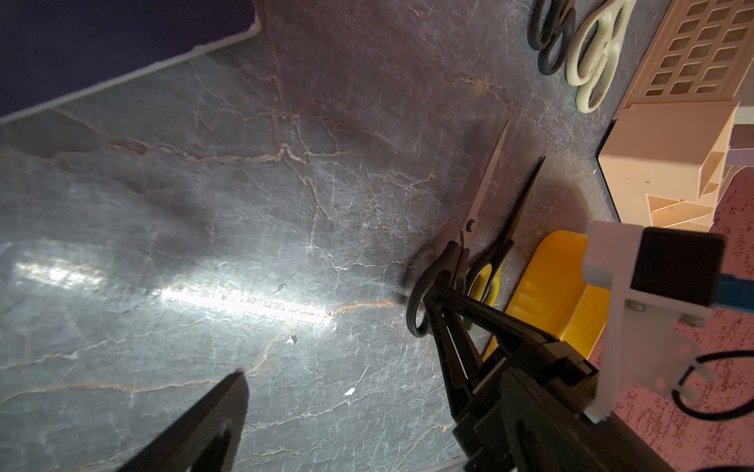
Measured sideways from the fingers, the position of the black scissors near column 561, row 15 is 6.1 inches to the right.
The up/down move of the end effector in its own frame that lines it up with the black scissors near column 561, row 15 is 5.5 inches up.
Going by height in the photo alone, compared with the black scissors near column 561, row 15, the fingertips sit lower.
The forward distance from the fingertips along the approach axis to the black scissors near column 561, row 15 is 8.1 inches.
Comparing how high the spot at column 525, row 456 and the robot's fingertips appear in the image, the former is lower.
